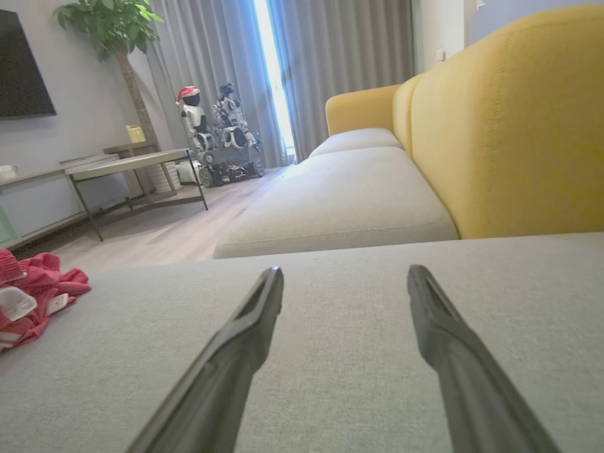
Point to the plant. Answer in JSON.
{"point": [111, 29]}
